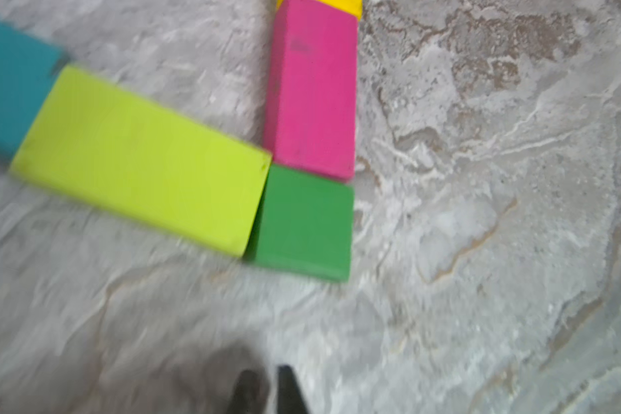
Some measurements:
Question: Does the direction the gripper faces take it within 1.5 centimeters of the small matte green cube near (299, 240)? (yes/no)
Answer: no

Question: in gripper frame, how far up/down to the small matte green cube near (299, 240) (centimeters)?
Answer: You'd move 3.2 centimeters up.

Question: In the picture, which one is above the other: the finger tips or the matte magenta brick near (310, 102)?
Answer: In the picture, the matte magenta brick near (310, 102) is above the finger tips.

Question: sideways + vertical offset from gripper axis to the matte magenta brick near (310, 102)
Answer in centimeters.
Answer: Go 1.4 centimeters to the right and 6.2 centimeters up.

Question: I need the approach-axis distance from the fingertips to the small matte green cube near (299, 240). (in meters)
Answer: Around 0.018 meters to go.

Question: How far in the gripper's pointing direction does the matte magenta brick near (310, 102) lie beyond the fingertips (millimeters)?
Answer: Still 47 millimeters.

